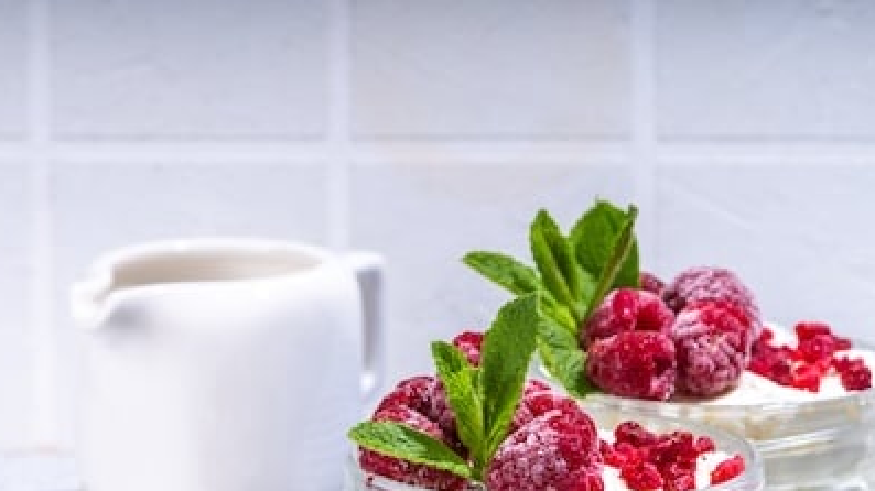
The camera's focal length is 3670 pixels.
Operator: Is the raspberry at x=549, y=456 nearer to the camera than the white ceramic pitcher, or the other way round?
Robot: The raspberry.
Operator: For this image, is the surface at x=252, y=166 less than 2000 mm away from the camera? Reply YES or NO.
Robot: YES.
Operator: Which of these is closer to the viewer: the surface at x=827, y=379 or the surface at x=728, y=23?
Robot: The surface at x=827, y=379.
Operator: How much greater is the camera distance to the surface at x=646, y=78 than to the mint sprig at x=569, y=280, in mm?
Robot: Roughly 200 mm.
